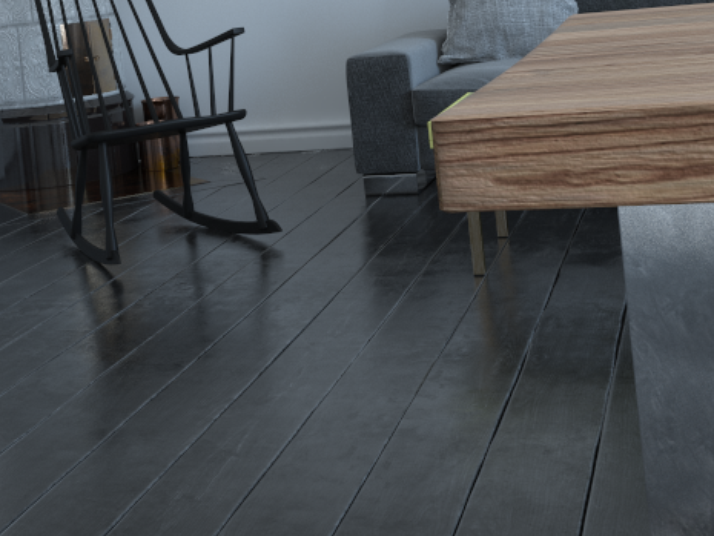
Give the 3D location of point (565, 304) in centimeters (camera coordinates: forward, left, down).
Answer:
(317, -46, 7)

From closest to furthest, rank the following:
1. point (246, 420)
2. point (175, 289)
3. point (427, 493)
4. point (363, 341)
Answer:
point (427, 493) < point (246, 420) < point (363, 341) < point (175, 289)

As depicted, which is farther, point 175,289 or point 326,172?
point 326,172

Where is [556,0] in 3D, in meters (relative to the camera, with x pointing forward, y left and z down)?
(4.84, -0.72, -0.95)

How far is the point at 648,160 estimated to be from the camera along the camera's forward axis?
0.88m

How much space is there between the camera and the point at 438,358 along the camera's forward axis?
9.33 feet

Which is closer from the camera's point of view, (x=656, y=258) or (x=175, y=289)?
(x=656, y=258)

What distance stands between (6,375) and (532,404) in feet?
3.77

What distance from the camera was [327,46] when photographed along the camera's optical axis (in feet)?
18.9

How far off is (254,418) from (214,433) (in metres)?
0.09

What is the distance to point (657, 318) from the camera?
116 cm

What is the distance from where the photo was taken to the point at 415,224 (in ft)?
13.7

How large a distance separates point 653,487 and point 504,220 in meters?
2.70

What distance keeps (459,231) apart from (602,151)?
314 centimetres

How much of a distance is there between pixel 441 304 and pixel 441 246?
2.01ft

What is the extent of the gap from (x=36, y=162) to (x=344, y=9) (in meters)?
1.45

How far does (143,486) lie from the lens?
231cm

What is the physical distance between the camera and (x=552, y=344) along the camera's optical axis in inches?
114

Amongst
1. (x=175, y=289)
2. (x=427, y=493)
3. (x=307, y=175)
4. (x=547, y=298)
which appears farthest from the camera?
(x=307, y=175)

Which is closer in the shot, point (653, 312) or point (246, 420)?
point (653, 312)

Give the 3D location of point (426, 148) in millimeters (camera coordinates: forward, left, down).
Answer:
(4598, -233, -399)

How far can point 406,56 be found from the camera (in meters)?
4.54

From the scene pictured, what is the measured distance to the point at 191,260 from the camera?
3.96 meters
